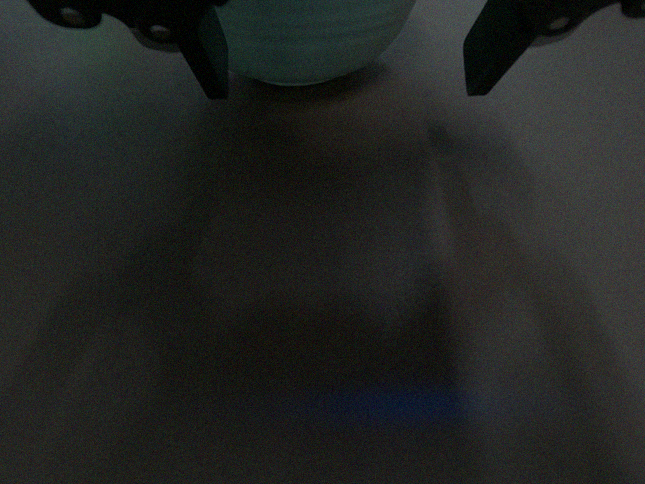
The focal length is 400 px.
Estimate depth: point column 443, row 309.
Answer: Around 11cm.
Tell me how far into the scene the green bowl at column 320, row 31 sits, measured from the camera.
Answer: About 16cm from the camera.
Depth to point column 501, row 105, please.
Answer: 18cm from the camera.
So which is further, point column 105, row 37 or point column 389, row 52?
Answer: It's point column 105, row 37.
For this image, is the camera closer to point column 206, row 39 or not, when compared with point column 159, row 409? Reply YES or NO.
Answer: NO
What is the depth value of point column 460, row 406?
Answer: Approximately 9cm.
